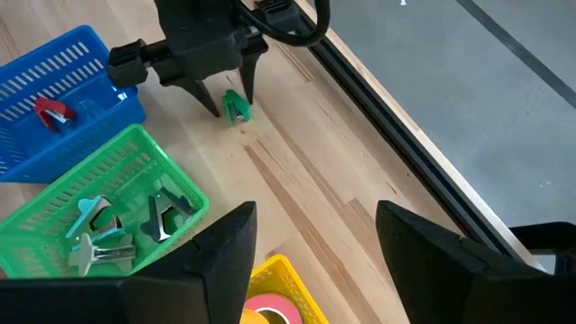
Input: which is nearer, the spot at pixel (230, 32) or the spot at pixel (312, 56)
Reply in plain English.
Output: Pretty sure it's the spot at pixel (230, 32).
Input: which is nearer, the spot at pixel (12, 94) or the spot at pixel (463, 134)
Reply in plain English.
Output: Pretty sure it's the spot at pixel (12, 94).
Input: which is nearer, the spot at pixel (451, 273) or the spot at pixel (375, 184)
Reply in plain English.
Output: Pretty sure it's the spot at pixel (451, 273).
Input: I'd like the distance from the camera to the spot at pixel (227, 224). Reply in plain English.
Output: Depth: 8.5 cm.
